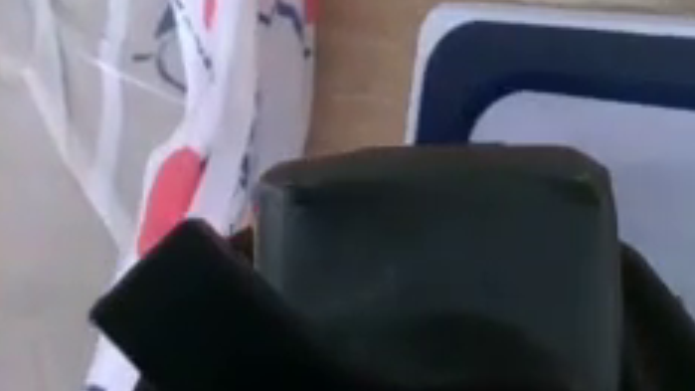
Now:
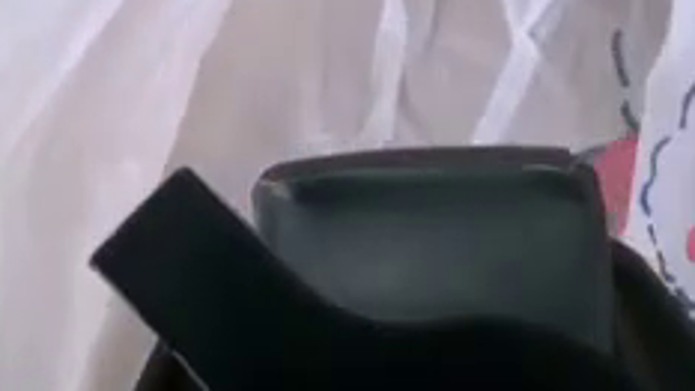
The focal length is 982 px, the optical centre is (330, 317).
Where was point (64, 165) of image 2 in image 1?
out of view
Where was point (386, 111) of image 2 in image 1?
[45, 17]
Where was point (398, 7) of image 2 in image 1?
out of view
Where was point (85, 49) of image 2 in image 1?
out of view
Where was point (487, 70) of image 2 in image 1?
out of view
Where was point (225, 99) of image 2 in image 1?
out of view
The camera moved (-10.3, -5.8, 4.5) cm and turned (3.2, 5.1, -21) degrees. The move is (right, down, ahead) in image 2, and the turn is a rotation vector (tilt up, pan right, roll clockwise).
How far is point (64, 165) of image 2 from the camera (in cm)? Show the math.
Same point in image 1: out of view, so can't triangulate
Estimated depth ≈ 27.6 cm
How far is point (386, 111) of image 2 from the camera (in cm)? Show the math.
Same point in image 1: (45, 17)
Lens distortion: small
Without the rotation = (45, 17) rotated by (-3.2, -5.1, 21) degrees = (75, -30)
Parallax in x = 75 − 386 = -311 px
Pixels from centre = 75 − 330 = -255 px
Depth = (focal length × move right − pixels from centre × move ahead) ÷ parallax = (982 × (-10.3) − (-255) × 4.5) ÷ (-311) = (-10114.6 − (-1147.5)) ÷ (-311) = -8967.1 ÷ (-311) = 28.8 cm
